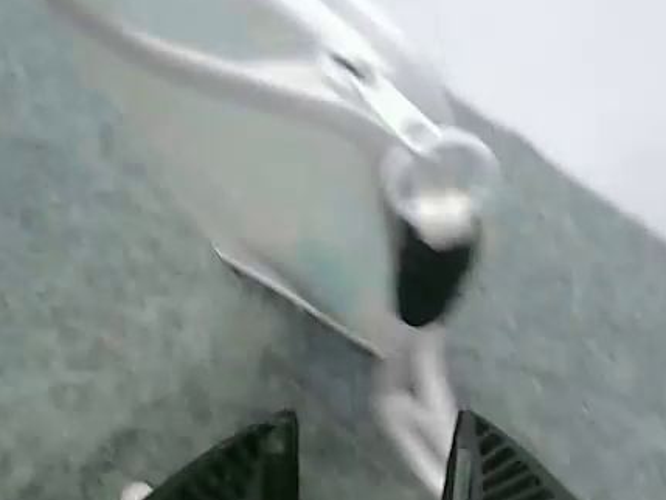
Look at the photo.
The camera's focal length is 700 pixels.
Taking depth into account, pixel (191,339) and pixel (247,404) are 3.9 cm apart.
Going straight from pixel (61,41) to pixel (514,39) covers 29.1 cm.
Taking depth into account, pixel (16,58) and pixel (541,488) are 41.8 cm apart.
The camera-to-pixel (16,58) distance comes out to 42.6 cm.
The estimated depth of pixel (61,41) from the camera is 44.9 cm.
